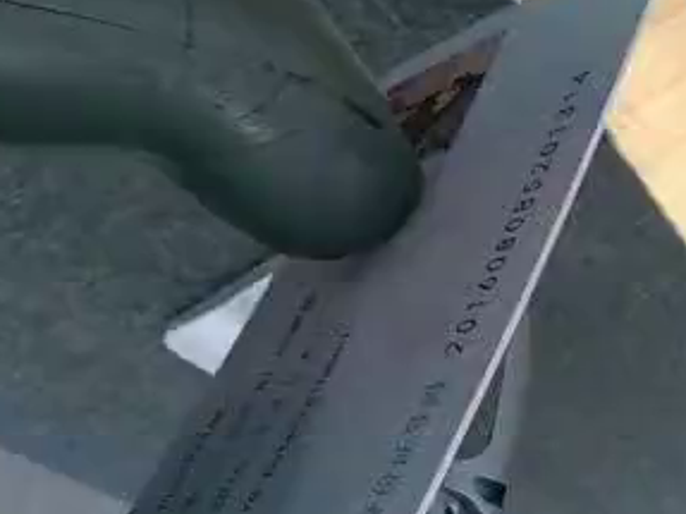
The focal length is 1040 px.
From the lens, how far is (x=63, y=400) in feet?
4.734

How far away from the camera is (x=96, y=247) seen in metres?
1.236

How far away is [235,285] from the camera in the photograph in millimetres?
1302

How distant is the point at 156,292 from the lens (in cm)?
130.8

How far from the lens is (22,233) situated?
47.45 inches

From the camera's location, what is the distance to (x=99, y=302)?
1305 millimetres

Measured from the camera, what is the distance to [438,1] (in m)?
1.072

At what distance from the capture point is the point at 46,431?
149.6 centimetres

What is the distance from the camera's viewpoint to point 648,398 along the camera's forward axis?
1647mm
